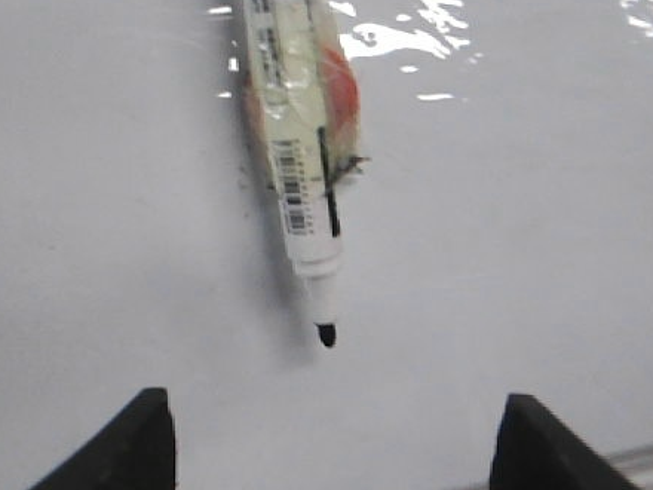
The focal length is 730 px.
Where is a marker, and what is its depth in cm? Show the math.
Pixel: (288, 104)
Edge pixels: (259, 131), (326, 120)
Apparent size = √((326 - 259)² + (131 - 120)²) = 68 px
True size ≈ 1.7 cm
Depth = focal length · true size / apparent size = 730 · 1.7 / 68 = 18.2 cm
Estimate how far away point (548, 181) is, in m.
0.219
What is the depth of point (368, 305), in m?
0.215
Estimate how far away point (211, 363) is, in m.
0.208
